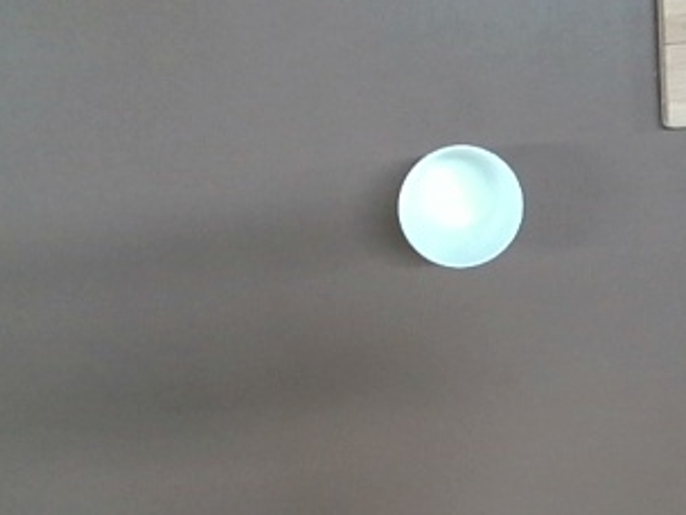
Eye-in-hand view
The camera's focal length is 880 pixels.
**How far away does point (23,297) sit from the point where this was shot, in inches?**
26.3 inches.

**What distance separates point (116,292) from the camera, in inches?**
26.0 inches.

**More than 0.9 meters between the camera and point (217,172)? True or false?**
False.

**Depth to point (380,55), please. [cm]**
60.5 centimeters.

